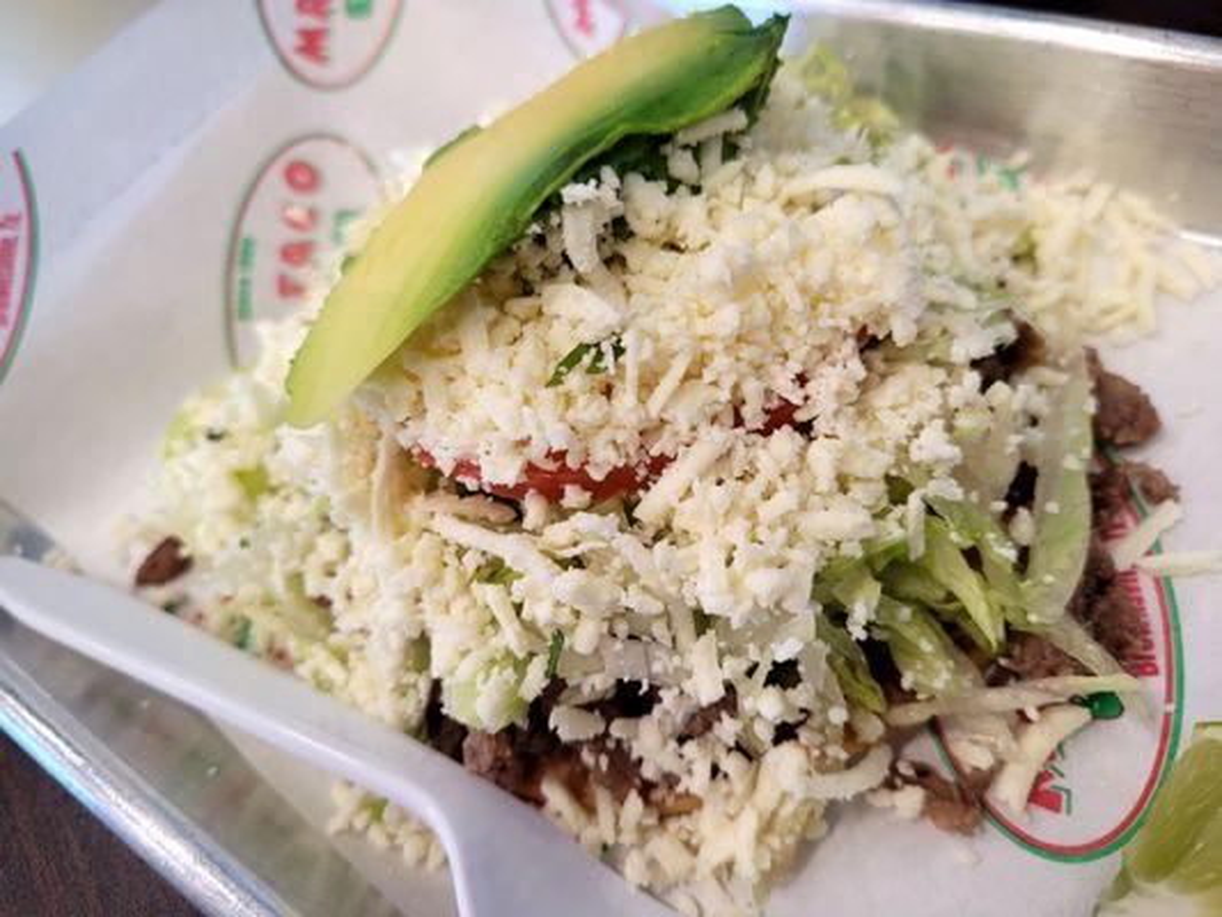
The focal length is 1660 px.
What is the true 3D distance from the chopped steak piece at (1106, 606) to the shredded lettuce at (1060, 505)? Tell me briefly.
About 0.7 inches apart.

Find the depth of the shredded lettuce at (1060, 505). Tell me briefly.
Looks like 10.1 inches.

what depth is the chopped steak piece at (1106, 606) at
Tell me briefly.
Roughly 9.9 inches from the viewpoint.

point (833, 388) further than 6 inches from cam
yes

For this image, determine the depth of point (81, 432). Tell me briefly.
12.0 inches.

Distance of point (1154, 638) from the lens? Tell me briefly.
9.9 inches or so.

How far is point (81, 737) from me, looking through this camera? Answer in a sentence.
It's 10.1 inches away.

